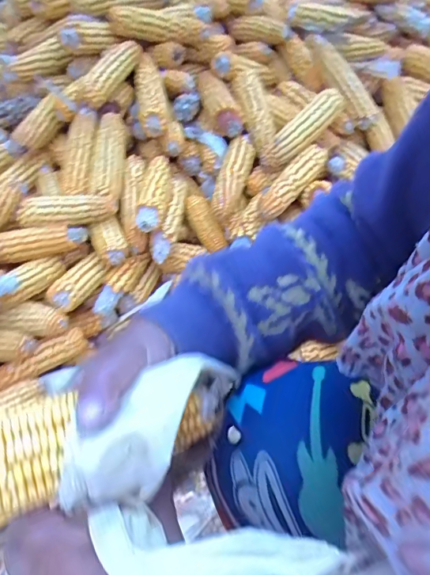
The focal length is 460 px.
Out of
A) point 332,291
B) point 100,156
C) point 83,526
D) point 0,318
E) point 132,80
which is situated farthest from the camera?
point 132,80

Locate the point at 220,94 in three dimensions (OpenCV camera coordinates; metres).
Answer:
(0.009, -0.338, 0.805)

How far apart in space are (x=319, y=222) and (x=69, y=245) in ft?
1.650

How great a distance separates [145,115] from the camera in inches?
30.57

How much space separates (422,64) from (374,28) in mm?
113

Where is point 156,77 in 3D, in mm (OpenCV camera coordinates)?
(-105, -380, 830)

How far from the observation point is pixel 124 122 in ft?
2.674

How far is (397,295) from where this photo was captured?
21.9 cm

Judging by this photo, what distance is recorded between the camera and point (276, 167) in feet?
2.601

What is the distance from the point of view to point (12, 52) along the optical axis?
899mm

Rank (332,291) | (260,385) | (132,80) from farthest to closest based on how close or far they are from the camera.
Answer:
(132,80)
(332,291)
(260,385)

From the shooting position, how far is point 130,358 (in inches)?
10.05

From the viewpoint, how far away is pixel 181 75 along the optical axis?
857 mm

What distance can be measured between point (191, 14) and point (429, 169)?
29.23 inches

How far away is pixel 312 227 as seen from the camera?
1.167 feet

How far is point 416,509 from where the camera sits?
137mm

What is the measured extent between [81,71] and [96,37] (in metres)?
0.070

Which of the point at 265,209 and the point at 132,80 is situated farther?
the point at 132,80

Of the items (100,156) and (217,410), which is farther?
(100,156)

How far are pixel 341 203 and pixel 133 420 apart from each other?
23.1cm

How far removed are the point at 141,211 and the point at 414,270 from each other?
0.566 meters

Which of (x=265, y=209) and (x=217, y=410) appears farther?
(x=265, y=209)

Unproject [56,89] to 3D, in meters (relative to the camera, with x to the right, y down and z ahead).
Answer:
(-0.291, -0.364, 0.843)
